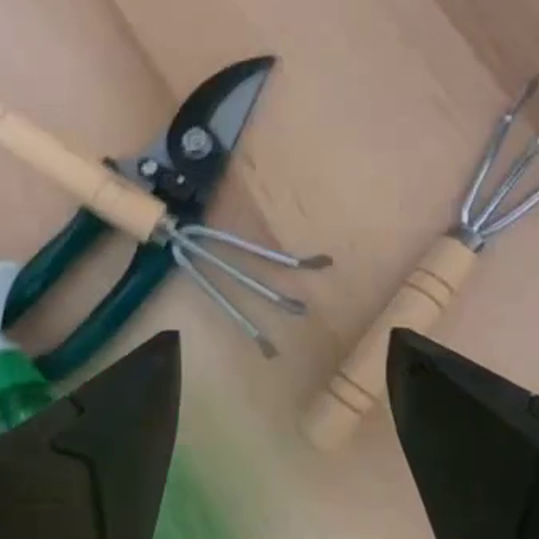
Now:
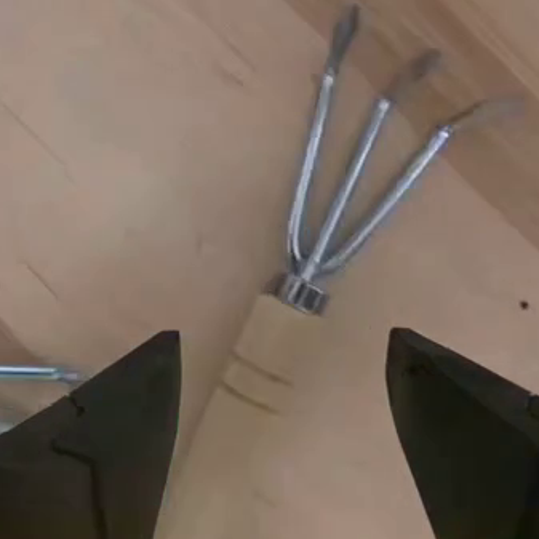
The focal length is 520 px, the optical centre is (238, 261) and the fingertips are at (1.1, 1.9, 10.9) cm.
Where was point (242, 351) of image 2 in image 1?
[424, 265]
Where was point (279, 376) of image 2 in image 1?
[448, 283]
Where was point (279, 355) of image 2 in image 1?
[449, 272]
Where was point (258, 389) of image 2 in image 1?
[433, 287]
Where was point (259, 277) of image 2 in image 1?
[441, 228]
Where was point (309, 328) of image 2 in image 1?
[472, 262]
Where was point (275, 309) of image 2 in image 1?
[451, 245]
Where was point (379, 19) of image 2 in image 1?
out of view
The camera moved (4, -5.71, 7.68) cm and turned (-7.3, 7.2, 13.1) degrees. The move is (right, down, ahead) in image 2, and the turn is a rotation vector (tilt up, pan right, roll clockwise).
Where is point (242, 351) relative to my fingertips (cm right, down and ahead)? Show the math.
In image 1: (424, 265)
Lens distortion: small
Corrected for the turn = (424, 265) rotated by (7.3, -7.2, -13.1) degrees = (344, 166)
Parallax in y = 166 - 351 = -185 px
Pixels from centre = 166 - 261 = -95 px
Depth = (focal length * move down - pixels from centre * move ahead) / parallax = (520 * (-5.71) - (-95) * 7.68) / (-185) = (-2969.2 - (-729.6)) / (-185) = -2239.6 / (-185) = 12.1 cm
Right of the camera = (x - centre x) * depth / focal length = (242 - 238) * 12.1 / 520 = 0.1 cm
Down from the camera = (y - centre y) * depth / focal length = (351 - 261) * 12.1 / 520 = 2.1 cm
Offset = (right, down, depth) - fingertips = (0.1, 2.1, 12.1) - (1.1, 1.9, 10.9) = (-1.0, 0.2, 1.2) cm
If I closed now, would that point be between the fingertips? maybe
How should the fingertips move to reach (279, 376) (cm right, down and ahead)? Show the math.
In image 1: (448, 283)
Lens distortion: small
Corrected for the turn = (448, 283) rotated by (7.3, -7.2, -13.1) degrees = (369, 178)
Parallax in y = 178 - 376 = -198 px
Pixels from centre = 178 - 261 = -83 px
Depth = (focal length * move down - pixels from centre * move ahead) / parallax = (520 * (-5.71) - (-83) * 7.68) / (-198) = (-2969.2 - (-637.44)) / (-198) = -2331.76 / (-198) = 11.8 cm
Right of the camera = (x - centre x) * depth / focal length = (279 - 238) * 11.8 / 520 = 0.9 cm
Down from the camera = (y - centre y) * depth / focal length = (376 - 261) * 11.8 / 520 = 2.6 cm
Offset = (right, down, depth) - fingertips = (0.9, 2.6, 11.8) - (1.1, 1.9, 10.9) = (-0.2, 0.7, 0.9) cm
If I closed now, would that point be between the fingertips? maybe
